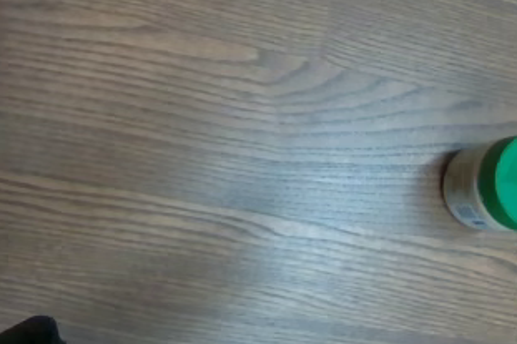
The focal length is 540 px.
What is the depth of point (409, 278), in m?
0.42
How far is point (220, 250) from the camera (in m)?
0.39
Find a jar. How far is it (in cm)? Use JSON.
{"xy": [514, 178], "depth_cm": 35.3}
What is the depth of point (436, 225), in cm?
42.7
